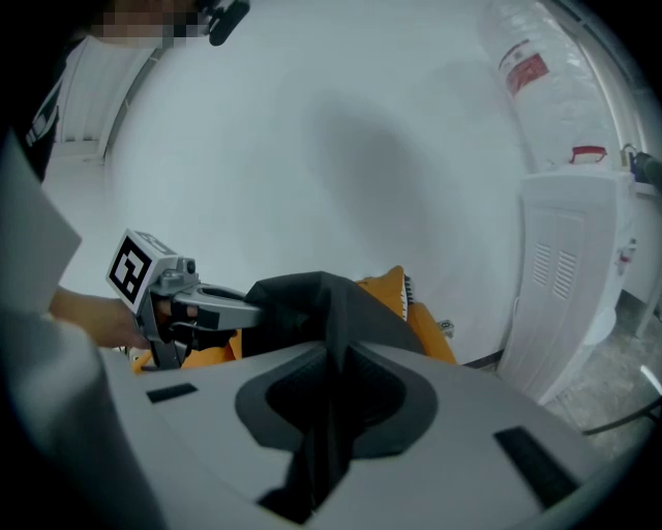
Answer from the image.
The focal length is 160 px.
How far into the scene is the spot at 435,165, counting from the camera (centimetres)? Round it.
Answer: Around 33 centimetres.
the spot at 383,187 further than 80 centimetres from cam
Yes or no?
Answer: no
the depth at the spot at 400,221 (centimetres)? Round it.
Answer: Close to 40 centimetres.
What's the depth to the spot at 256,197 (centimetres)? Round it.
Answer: Estimated at 46 centimetres.
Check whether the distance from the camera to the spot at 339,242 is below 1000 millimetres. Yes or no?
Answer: yes
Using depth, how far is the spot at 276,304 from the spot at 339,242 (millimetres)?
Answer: The distance is about 325 millimetres.
